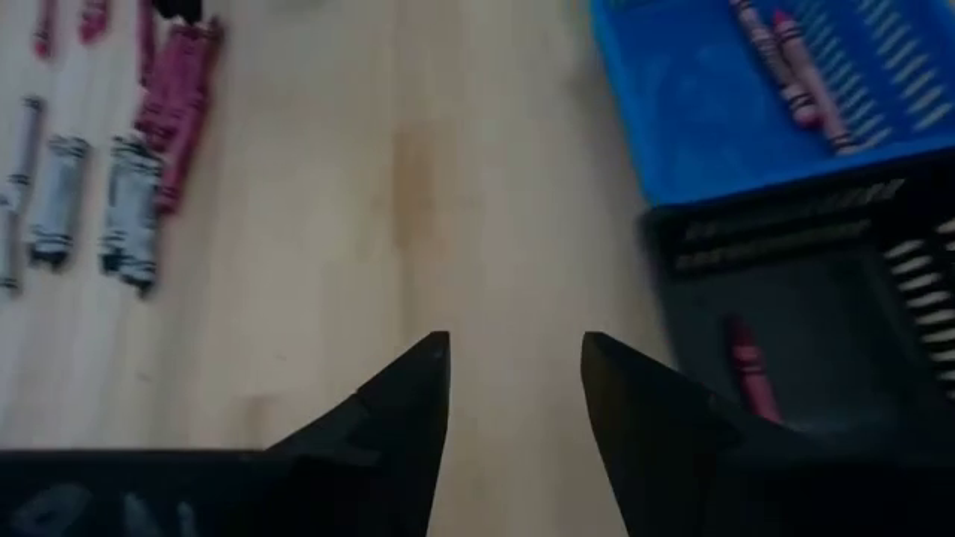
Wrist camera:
Is the blue tray at (x=721, y=146) to the gripper's left or to its right? Answer: Right, I think.
Given the gripper's current pointing direction, how far ahead of the fingertips is the blue tray at (x=721, y=146)? No need to be exact. Answer: About 136 mm along the axis.
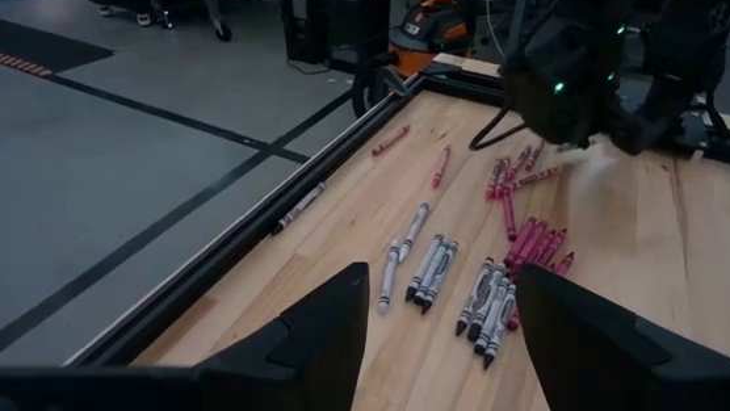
Given the gripper's current pointing direction, how far ahead of the fingertips is the grey crayon at (x=414, y=285)? No need to be exact. Answer: About 227 mm along the axis.
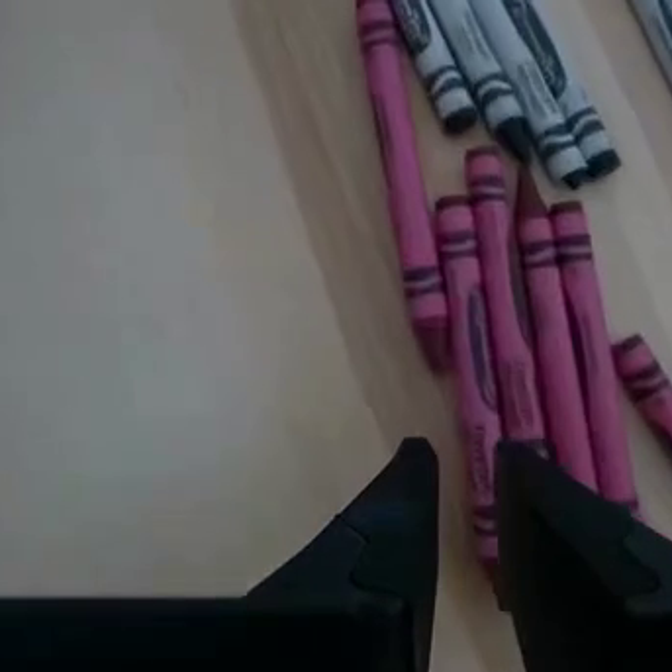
Given the gripper's current pointing direction, how far ahead of the fingertips is the pink crayon at (x=596, y=373)? No need to be exact. Answer: About 33 mm along the axis.
